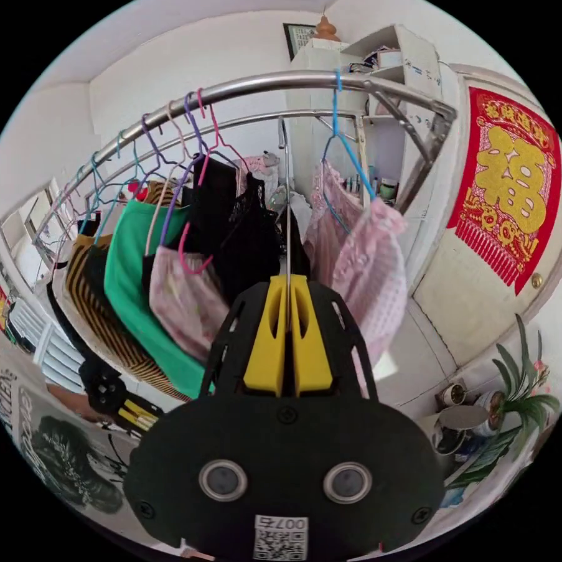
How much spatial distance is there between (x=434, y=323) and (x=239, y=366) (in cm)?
157.5

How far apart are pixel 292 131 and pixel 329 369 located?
1955 millimetres

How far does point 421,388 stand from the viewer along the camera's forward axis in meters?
0.783

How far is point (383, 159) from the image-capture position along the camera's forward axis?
0.944m

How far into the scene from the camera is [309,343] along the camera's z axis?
72 millimetres

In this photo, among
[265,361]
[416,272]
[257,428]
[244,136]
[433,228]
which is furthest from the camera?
[244,136]

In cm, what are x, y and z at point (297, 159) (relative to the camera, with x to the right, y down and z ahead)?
(16.1, -121.3, 149.3)

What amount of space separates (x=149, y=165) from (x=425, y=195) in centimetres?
244.0

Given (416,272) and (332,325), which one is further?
(416,272)

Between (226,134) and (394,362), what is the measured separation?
245.1cm

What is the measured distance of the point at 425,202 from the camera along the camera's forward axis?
75.8 cm

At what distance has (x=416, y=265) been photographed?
1.056 meters

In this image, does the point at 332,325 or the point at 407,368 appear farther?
the point at 407,368

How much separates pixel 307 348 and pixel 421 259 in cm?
137.8

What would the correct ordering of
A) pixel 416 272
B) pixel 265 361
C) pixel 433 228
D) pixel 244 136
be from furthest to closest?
pixel 244 136 > pixel 416 272 > pixel 433 228 > pixel 265 361

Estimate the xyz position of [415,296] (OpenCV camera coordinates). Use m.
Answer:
(1.131, 0.131, 1.212)

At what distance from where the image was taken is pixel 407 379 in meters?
0.858

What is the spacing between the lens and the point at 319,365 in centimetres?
6.3

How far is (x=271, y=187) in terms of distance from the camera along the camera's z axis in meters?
1.620

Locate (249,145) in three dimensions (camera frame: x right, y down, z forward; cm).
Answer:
(-31.6, -136.6, 144.8)

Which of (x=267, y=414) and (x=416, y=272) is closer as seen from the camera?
(x=267, y=414)

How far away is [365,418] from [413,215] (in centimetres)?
117.6

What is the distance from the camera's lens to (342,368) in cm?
6.1
